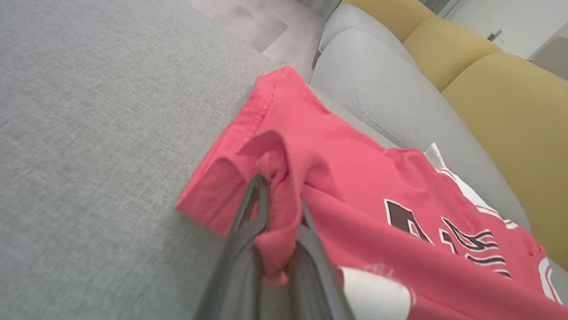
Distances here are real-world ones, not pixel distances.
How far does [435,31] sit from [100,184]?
240.1 cm

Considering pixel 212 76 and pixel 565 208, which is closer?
pixel 212 76

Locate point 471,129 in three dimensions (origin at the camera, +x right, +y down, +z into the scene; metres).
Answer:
(0.732, -0.120, 1.177)

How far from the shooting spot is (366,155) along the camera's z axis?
30.4cm

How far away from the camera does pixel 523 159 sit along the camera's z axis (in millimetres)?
898

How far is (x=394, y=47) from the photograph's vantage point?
1.66m

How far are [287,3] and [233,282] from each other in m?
3.12

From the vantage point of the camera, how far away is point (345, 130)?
1.027 ft

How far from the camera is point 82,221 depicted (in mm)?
121

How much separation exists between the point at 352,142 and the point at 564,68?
165.2 centimetres

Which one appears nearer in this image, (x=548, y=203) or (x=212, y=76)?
(x=212, y=76)

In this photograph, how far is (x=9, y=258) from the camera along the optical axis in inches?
3.93

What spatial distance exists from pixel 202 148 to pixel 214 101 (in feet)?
0.19

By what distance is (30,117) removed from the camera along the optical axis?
0.14m

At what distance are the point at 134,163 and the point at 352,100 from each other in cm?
57.4

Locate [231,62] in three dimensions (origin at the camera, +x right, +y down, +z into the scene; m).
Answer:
(-0.053, -0.098, 0.296)

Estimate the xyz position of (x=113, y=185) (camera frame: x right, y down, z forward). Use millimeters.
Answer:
(-81, 12, 137)

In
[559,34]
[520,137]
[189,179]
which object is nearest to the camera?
[189,179]

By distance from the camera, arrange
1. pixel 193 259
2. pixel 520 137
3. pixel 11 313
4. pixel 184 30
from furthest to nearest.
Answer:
pixel 520 137 > pixel 184 30 > pixel 193 259 > pixel 11 313

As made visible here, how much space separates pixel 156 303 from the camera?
11.7 cm

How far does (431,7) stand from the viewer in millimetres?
3111

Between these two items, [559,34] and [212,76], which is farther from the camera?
[559,34]

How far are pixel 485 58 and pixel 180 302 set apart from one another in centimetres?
172.2
